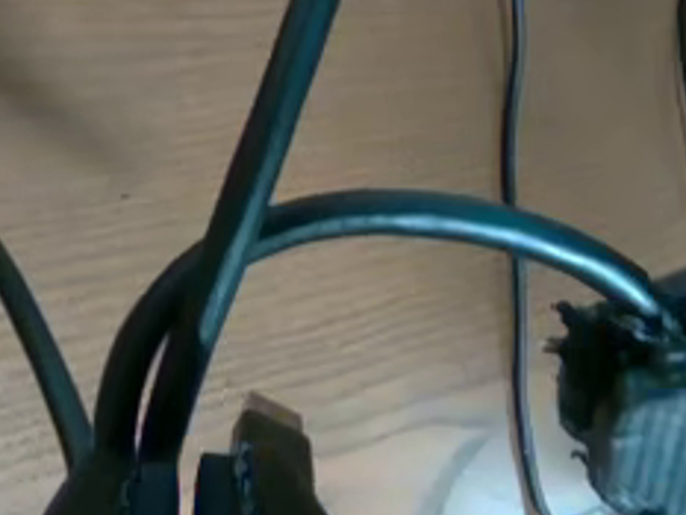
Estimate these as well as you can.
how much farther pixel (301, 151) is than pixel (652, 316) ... 216 millimeters
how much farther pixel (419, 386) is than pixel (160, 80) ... 88 millimeters
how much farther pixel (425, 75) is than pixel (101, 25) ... 97 millimeters
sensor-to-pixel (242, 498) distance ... 79 millimeters
